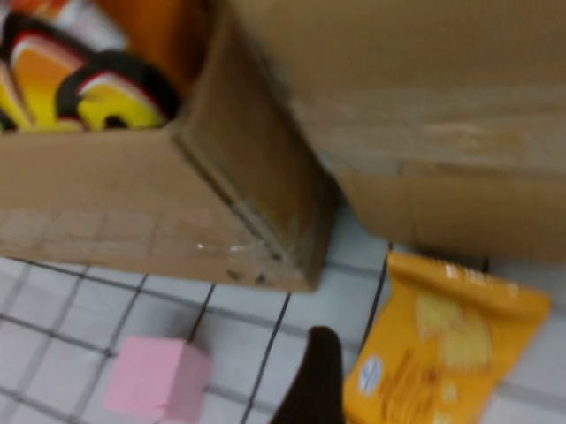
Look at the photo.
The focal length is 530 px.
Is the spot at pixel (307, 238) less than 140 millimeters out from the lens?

no

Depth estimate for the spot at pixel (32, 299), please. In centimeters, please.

36.2 centimeters

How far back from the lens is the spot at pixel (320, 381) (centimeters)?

9.2 centimeters

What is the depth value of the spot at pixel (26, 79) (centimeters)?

18.9 centimeters

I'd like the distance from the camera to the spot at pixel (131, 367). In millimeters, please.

269 millimeters

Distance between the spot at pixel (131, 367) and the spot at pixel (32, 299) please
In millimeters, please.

133 millimeters

